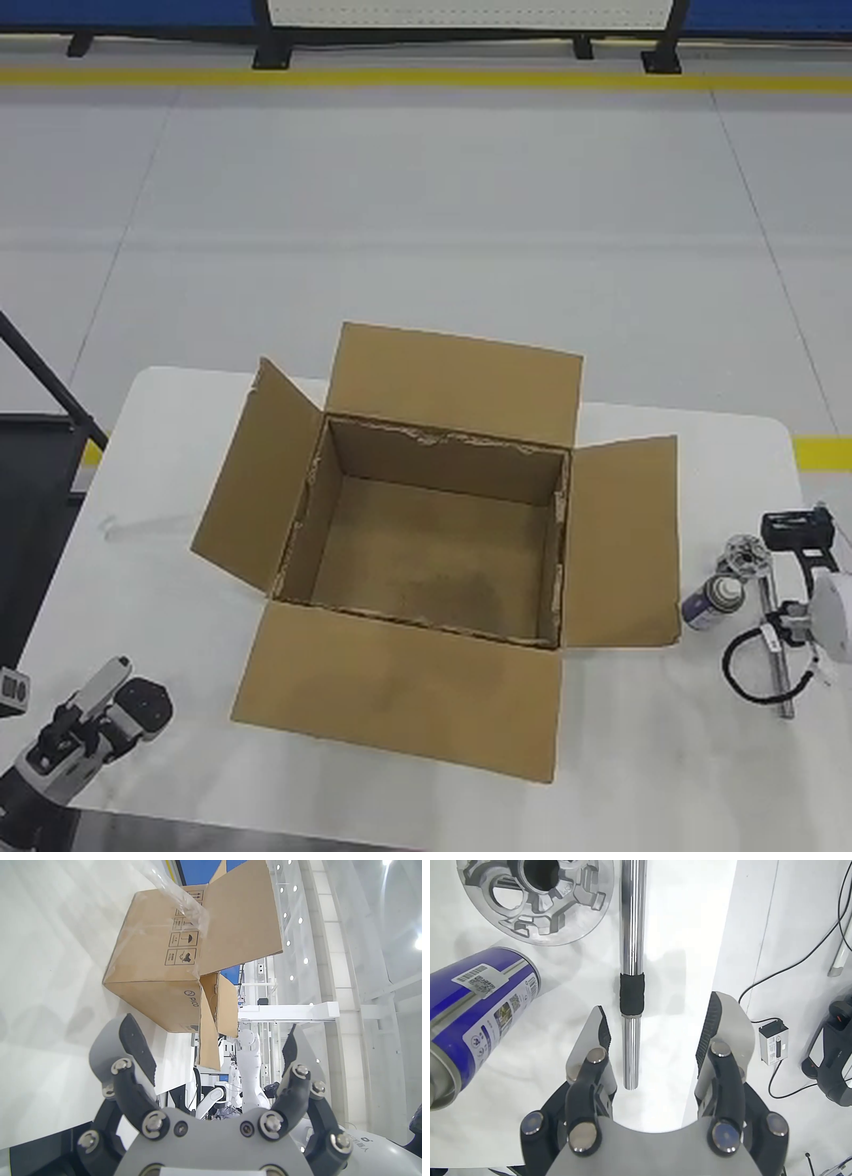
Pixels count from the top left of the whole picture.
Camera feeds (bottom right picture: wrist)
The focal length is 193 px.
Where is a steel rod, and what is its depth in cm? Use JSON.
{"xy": [631, 887], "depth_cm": 11.9}
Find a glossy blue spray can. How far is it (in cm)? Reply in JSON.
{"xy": [474, 994], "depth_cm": 8.8}
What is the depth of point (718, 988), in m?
0.805
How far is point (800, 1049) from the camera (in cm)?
110.6
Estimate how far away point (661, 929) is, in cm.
13.7
